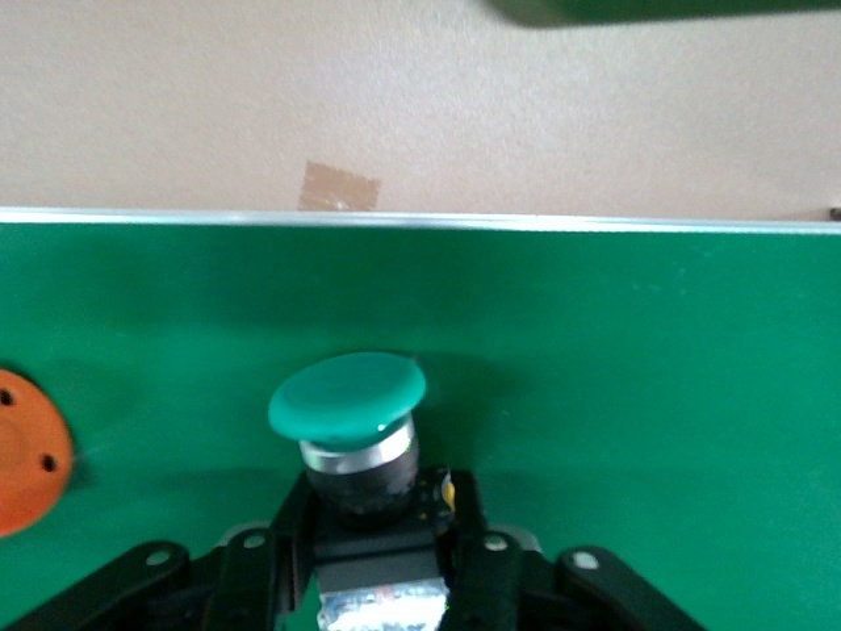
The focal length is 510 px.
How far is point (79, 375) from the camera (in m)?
0.143
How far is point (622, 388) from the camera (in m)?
0.142
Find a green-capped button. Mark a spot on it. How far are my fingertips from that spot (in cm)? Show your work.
Where the fingertips would meet: pixel (390, 502), depth ≈ 16.4 cm
Green-capped button: pixel (343, 401), depth ≈ 12.3 cm
Forward = object depth − fingertip depth = 12.3 − 16.4 = -4.1 cm
Right of the fingertips ≈ -0.9 cm
Down from the fingertips ≈ -4.0 cm
Straight-line distance = √(forward² + right² + down²) = √((-4.1)² + (-0.9)² + (-4.0)²) = 5.8 cm
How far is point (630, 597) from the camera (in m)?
0.096
